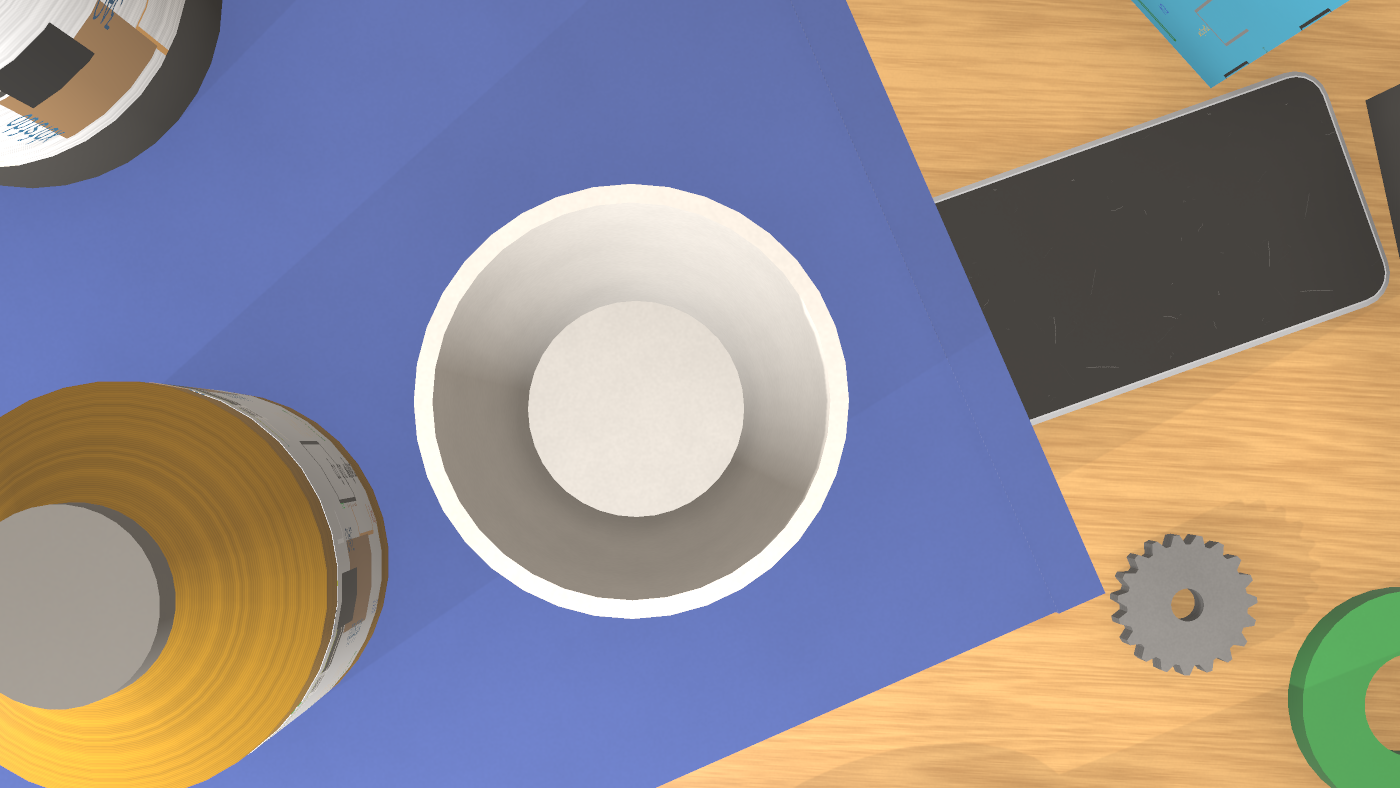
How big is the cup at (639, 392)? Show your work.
Actual size ≈ 7.0 cm
Edges: (478, 554), (784, 248)
Apparent size = √((784 - 478)² + (554 - 248)²) = 433 px
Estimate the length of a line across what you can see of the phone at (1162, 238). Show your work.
Actual size ≈ 7.6 cm
Edges: (1124, 130), (1207, 362)
Apparent size = √((1207 - 1124)² + (362 - 130)²) = 246 px
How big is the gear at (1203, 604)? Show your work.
Actual size ≈ 4.1 cm
Edges: (1119, 604), (1254, 604)
Apparent size = 1254 - 1119 = 135 px
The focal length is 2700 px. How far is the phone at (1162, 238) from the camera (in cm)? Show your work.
Depth = focal length × actual size / apparent size = 2700 × 7.6 / 246 = 83.4 cm
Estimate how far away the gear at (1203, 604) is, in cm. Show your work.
Depth = focal length × actual size / apparent size = 2700 × 4.1 / 135 = 82.0 cm
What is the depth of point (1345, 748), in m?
0.818
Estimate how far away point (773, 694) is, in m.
0.541
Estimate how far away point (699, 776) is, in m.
0.833
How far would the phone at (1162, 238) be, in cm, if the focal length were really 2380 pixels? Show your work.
Depth = focal length × actual size / apparent size = 2380 × 7.6 / 246 = 73.5 cm
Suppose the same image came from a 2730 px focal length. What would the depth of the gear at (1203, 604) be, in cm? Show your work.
Depth = focal length × actual size / apparent size = 2730 × 4.1 / 135 = 82.9 cm
